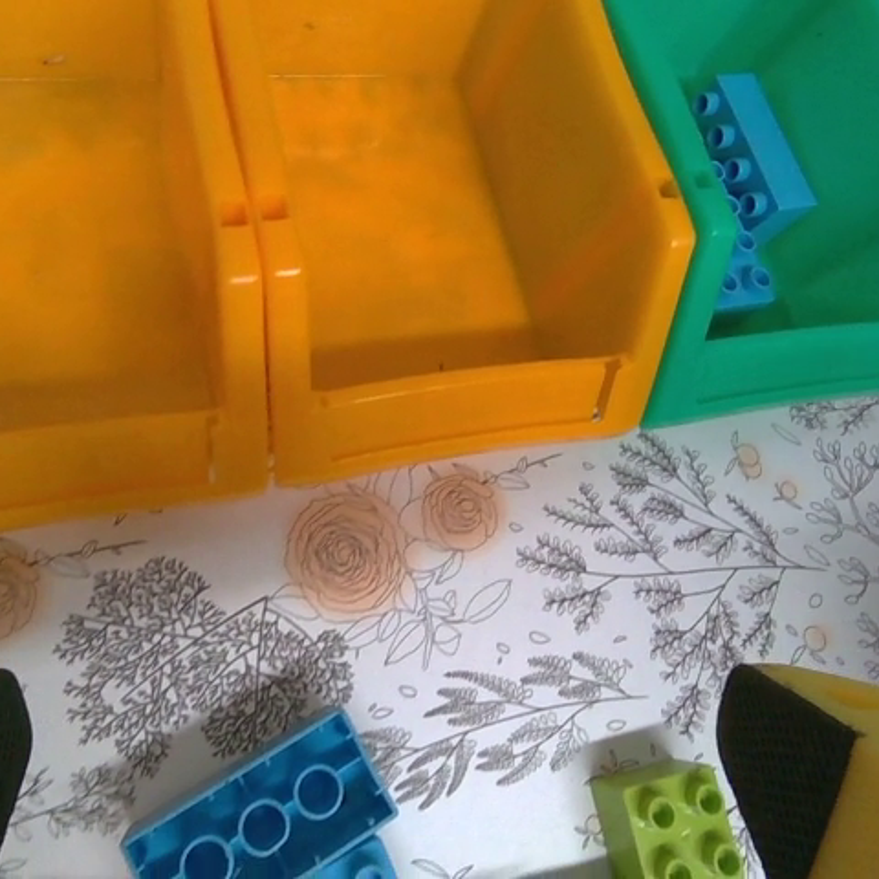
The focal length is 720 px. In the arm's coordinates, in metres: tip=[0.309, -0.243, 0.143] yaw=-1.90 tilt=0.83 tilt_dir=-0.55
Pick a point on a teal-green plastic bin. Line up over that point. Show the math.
Teal-green plastic bin: at (841, 68)
Spot straight below the gripper: (270, 703)
Offset right in the picture ≈ 0.199 m
Offset up in the picture ≈ 0.218 m
Picture right, in the arm's axes = (cos(yaw), sin(yaw)) = (cos(-1.90), sin(-1.90)) = (-0.323, -0.946)
Picture up, in the arm's axes = (-sin(yaw), cos(yaw)) = (0.946, -0.323)
Move = offset right · picture right + offset up · picture up = 0.199 · (-0.323, -0.946) + 0.218 · (0.946, -0.323) = (0.142, -0.259) m
Goal = tip + move = (0.309, -0.243) + (0.142, -0.259) = (0.451, -0.502) m
Length of the move = √(0.142² + (-0.259)²) = 0.295 m
Already lined up (within 0.02 m)? 0.295 ≥ 0.02, so no
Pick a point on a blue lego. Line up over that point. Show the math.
Blue lego: at (757, 165)
Spot straight below the gripper: (270, 703)
Offset right in the picture ≈ 0.177 m
Offset up in the picture ≈ 0.190 m
Picture right, in the arm's axes = (cos(yaw), sin(yaw)) = (cos(-1.90), sin(-1.90)) = (-0.323, -0.946)
Picture up, in the arm's axes = (-sin(yaw), cos(yaw)) = (0.946, -0.323)
Move = offset right · picture right + offset up · picture up = 0.177 · (-0.323, -0.946) + 0.190 · (0.946, -0.323) = (0.123, -0.229) m
Goal = tip + move = (0.309, -0.243) + (0.123, -0.229) = (0.432, -0.472) m
Length of the move = √(0.123² + (-0.229)²) = 0.260 m
Already lined up (within 0.02 m)? 0.260 ≥ 0.02, so no
